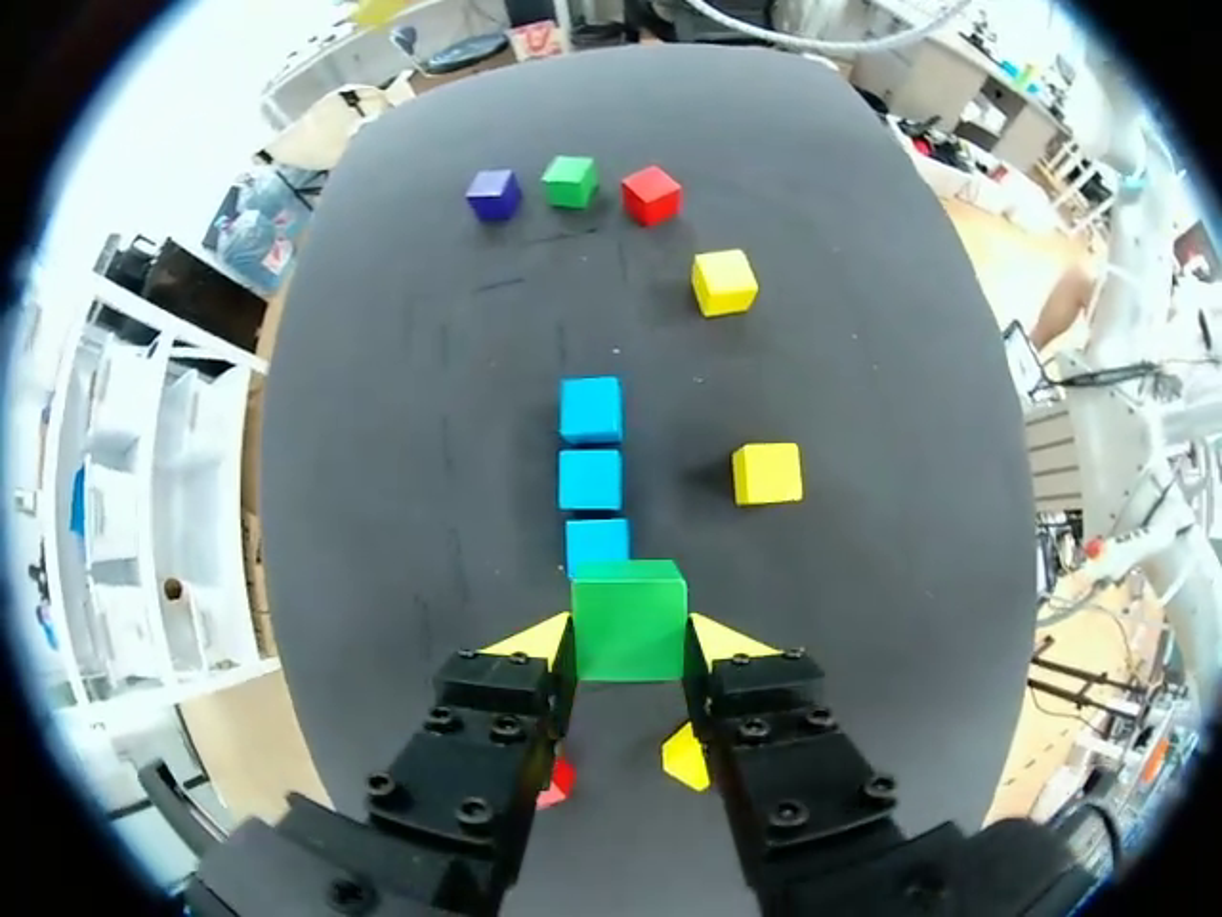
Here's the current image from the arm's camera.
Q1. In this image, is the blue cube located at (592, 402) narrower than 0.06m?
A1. Yes.

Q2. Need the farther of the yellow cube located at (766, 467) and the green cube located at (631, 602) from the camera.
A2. The yellow cube.

